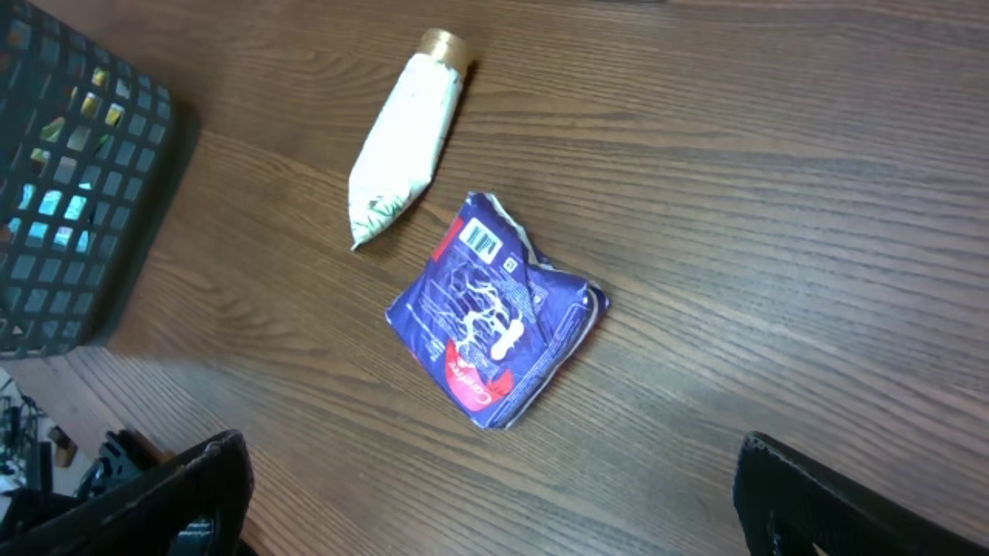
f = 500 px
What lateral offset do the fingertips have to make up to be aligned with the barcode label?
0.9 centimetres to the left
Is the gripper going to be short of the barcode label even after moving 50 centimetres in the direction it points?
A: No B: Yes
A
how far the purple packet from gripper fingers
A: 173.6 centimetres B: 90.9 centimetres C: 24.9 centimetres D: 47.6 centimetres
C
